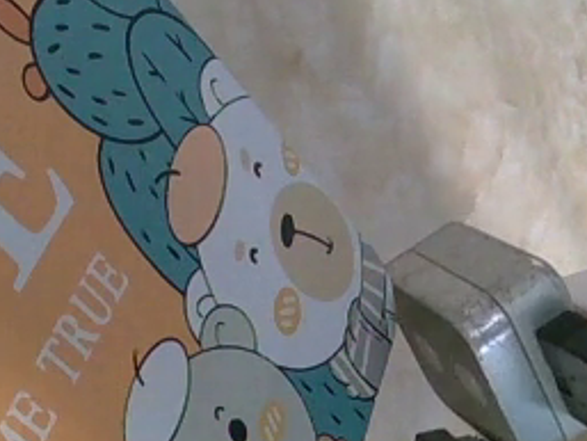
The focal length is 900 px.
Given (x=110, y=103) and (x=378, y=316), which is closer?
(x=110, y=103)

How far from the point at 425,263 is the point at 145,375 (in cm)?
8.0

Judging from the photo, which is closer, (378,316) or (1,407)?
(1,407)

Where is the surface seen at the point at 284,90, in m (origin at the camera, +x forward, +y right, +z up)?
(0.299, -0.003, 0.043)

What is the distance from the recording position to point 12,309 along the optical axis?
118 mm

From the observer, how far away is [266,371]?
15.6cm

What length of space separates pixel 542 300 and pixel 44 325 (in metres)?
0.098

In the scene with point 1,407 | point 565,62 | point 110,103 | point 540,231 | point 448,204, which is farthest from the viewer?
point 565,62

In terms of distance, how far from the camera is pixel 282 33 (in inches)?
11.95

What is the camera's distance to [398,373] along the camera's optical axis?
0.323 metres

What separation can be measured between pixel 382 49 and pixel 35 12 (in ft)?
0.778

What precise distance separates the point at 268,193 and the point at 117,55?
0.039 metres

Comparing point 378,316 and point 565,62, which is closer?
point 378,316

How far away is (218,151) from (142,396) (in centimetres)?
4.6

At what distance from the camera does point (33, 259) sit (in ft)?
0.401

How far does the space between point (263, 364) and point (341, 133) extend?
6.88 inches

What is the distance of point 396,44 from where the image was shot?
0.363 m

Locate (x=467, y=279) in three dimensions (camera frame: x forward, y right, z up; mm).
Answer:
(184, 35, -12)

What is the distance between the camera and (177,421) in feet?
0.452

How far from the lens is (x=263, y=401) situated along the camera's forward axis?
0.507 ft

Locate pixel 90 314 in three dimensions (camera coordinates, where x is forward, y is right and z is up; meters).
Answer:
(0.128, -0.029, -0.014)

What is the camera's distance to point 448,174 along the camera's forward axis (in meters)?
0.377

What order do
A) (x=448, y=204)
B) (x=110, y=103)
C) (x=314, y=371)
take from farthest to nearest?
(x=448, y=204) > (x=314, y=371) > (x=110, y=103)
